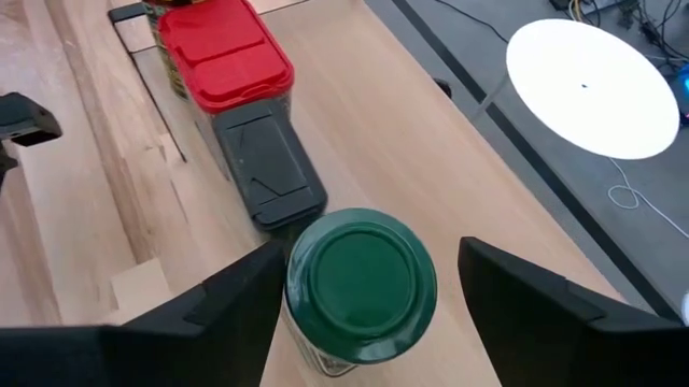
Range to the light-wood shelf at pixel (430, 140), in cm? Approximately 26.2 centimetres.
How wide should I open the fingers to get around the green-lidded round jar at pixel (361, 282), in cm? Approximately 4.4 centimetres.
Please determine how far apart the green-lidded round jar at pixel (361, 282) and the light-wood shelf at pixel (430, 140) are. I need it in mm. Approximately 185 millimetres.
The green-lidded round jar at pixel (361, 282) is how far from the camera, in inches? Approximately 3.9 inches.
